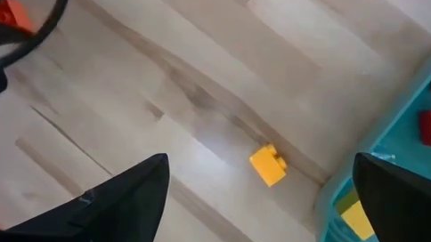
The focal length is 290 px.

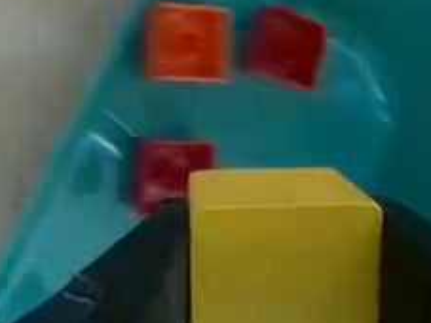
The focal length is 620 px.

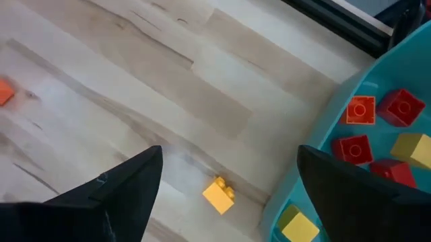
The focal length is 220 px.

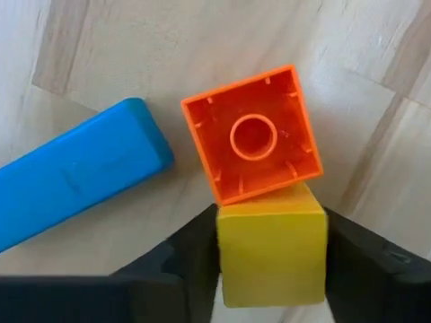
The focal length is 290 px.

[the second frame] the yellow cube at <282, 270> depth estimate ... 9.6 cm
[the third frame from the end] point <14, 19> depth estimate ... 25.7 cm
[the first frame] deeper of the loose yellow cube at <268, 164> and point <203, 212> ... point <203, 212>
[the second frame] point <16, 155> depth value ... 26.2 cm
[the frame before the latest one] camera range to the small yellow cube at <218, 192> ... 23.7 cm
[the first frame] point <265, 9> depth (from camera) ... 28.1 cm
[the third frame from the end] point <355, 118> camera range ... 32.2 cm
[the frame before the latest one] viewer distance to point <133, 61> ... 27.8 cm
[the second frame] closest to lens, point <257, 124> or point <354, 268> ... point <354, 268>
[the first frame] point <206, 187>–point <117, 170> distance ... 9.5 cm
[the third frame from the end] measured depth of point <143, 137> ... 27.9 cm
